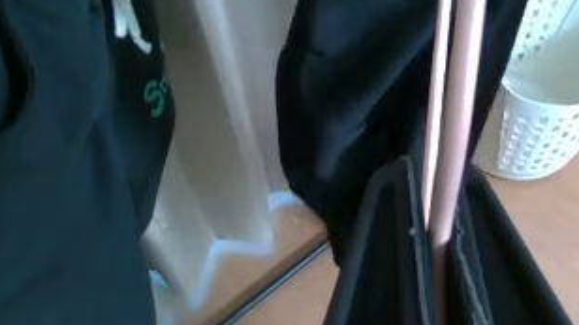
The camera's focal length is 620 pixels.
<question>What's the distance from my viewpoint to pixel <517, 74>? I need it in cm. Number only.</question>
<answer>147.0</answer>
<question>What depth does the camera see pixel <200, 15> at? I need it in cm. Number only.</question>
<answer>76.1</answer>
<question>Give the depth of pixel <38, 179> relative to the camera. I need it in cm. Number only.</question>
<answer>33.9</answer>
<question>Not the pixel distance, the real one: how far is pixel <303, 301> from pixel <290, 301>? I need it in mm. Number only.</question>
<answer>26</answer>
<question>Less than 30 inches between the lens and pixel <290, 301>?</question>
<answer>No</answer>
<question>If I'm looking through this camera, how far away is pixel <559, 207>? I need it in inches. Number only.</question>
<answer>51.7</answer>
